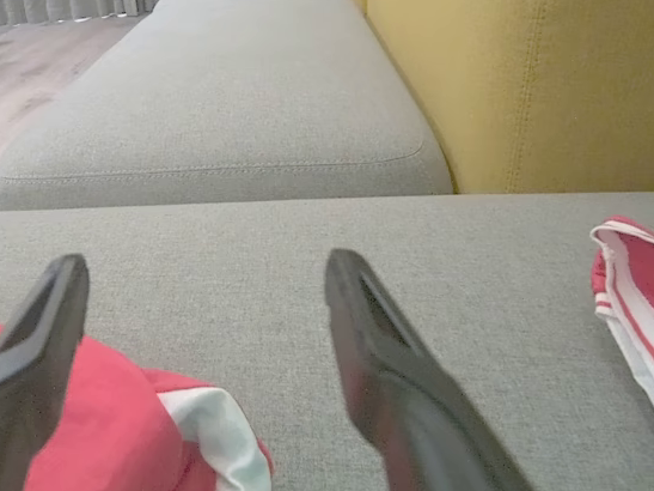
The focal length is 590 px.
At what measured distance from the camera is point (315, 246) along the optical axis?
0.412 m

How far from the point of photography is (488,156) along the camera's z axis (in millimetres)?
649

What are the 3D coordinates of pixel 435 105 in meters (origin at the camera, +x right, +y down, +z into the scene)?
(0.134, -0.177, 0.785)

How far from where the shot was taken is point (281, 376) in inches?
11.78

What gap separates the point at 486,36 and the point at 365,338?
0.589 metres

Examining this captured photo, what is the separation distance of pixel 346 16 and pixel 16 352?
4.259 ft

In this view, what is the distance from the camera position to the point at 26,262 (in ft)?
1.290

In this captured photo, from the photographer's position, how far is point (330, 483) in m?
0.251

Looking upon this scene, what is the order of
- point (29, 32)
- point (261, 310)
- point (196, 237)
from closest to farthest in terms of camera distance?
point (261, 310), point (196, 237), point (29, 32)

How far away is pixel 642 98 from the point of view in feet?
1.877

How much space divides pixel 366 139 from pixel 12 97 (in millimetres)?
1952

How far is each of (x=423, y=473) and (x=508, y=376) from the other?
0.245 m

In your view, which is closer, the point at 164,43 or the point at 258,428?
the point at 258,428

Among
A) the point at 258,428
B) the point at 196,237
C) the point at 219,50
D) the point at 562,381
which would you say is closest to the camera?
the point at 258,428

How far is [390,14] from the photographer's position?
1.137 meters

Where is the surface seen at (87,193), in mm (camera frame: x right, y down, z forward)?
(-274, -59, 641)

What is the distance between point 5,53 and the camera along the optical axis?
282.4 centimetres

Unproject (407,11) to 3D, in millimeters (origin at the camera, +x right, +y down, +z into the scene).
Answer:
(126, -376, 980)

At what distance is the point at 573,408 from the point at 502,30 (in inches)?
16.00

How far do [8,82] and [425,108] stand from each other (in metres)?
2.146

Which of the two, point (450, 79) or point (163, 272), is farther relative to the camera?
point (450, 79)

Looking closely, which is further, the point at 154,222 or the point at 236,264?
the point at 154,222

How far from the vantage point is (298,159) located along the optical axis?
65.9 cm
